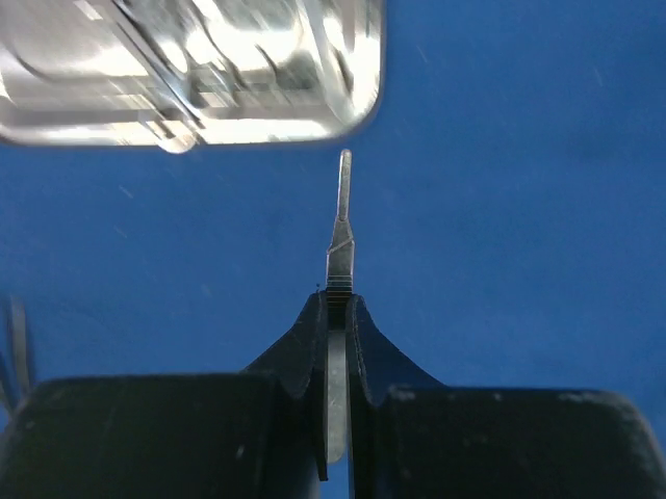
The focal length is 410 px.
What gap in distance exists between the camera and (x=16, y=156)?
25.3 cm

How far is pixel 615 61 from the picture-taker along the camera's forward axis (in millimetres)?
205

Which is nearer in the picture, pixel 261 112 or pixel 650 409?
pixel 261 112

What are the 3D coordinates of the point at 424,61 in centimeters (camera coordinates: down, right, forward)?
(-10.1, 4.3, 21.3)

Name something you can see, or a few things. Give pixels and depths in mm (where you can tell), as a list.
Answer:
- slim steel instrument (342,204)
- tray (260,132): 233 mm

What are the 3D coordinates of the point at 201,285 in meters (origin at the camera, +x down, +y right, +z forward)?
(0.020, -0.095, 0.278)

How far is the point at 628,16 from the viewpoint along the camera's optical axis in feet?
0.646

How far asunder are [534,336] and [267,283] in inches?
7.11

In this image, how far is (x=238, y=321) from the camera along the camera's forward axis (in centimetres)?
28.6

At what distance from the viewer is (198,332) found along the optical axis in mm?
293

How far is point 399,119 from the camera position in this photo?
0.225m

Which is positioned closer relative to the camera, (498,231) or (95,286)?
(498,231)

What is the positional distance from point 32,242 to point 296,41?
22.3 centimetres

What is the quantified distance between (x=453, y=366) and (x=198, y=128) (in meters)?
0.225

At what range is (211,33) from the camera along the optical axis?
0.704 ft

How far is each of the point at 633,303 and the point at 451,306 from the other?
0.372 feet

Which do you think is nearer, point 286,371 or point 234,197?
point 286,371

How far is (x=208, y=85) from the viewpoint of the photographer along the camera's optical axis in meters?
0.225
